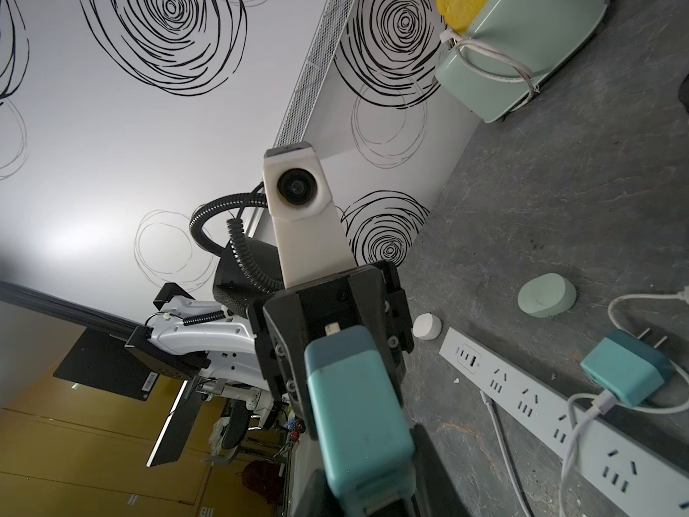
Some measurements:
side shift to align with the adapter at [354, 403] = 0.006m to the left
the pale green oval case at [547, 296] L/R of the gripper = right
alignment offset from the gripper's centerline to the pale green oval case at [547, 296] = 0.213m to the right / 0.112m down
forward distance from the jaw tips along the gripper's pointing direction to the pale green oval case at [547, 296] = 0.239m
